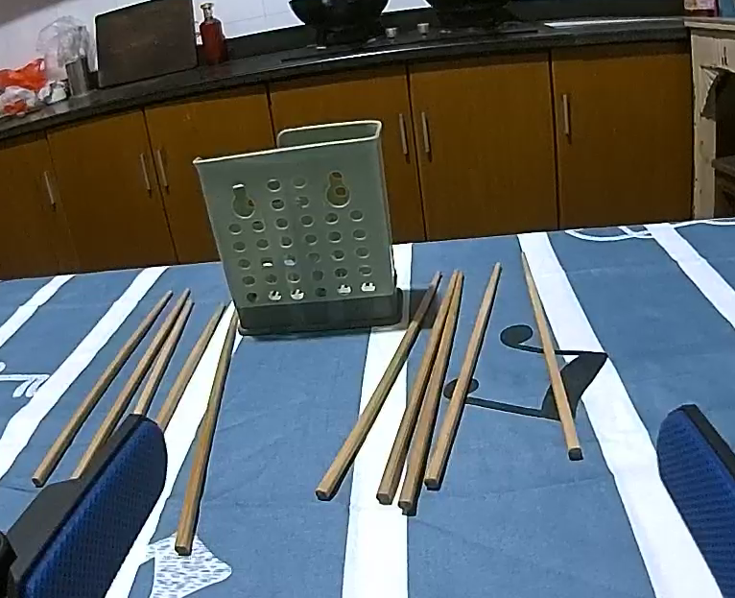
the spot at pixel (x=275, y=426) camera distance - 353 millimeters
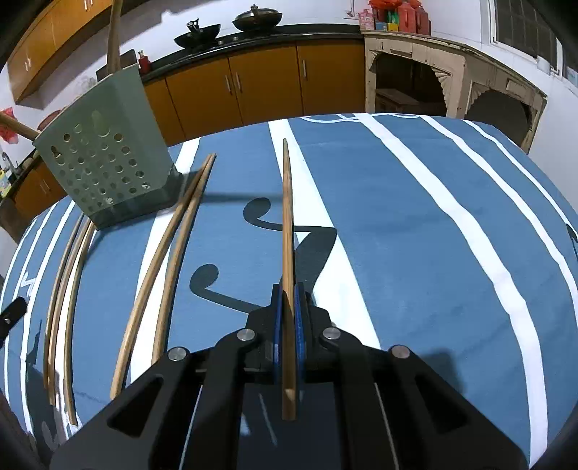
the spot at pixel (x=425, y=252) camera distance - 138 millimeters
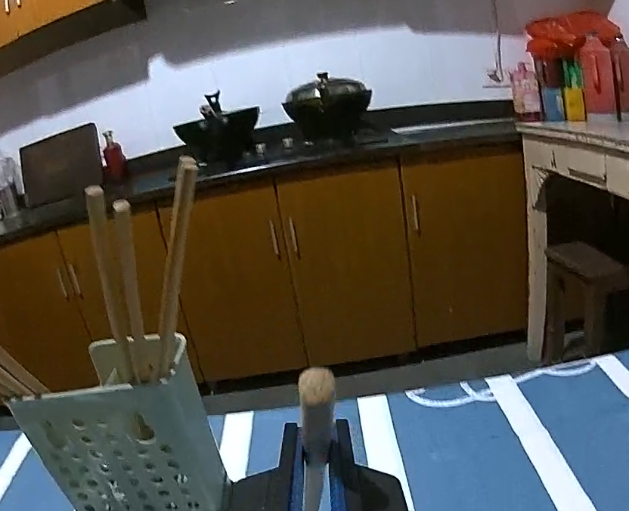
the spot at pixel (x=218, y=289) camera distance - 1491 millimeters
